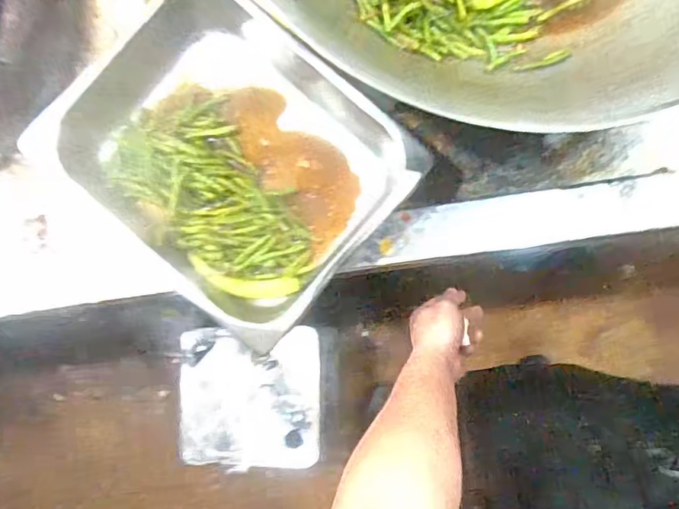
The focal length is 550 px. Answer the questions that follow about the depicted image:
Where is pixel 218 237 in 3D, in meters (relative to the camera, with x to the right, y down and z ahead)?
(-0.127, -0.017, 0.596)

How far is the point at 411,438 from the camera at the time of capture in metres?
0.44

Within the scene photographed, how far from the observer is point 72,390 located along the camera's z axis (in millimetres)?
1420

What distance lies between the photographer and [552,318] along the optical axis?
4.256 feet

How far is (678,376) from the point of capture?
1263mm

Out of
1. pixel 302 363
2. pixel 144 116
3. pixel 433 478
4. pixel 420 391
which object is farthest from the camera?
pixel 302 363

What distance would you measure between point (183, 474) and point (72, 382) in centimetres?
36.7

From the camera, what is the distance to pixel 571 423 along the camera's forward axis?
0.54 m

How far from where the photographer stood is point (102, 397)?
1.45 m

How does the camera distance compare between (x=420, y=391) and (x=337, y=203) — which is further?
(x=337, y=203)

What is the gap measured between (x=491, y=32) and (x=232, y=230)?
0.34 meters

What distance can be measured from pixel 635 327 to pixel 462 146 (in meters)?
0.91

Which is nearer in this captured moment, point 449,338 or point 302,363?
point 449,338

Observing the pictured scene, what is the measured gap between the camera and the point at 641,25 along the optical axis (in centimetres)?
52.8

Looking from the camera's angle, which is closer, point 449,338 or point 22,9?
point 449,338

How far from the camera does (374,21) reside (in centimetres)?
55.7

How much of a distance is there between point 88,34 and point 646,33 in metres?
0.62

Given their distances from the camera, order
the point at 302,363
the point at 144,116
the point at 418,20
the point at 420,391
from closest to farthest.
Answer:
the point at 420,391 → the point at 418,20 → the point at 144,116 → the point at 302,363

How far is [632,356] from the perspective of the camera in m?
1.29

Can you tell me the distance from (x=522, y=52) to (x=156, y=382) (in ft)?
4.17

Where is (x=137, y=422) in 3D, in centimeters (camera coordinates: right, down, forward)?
(-53.2, 44.6, 147.4)

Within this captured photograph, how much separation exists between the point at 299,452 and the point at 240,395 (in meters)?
0.15

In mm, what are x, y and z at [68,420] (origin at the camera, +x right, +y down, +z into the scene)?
(-687, 426, 1429)
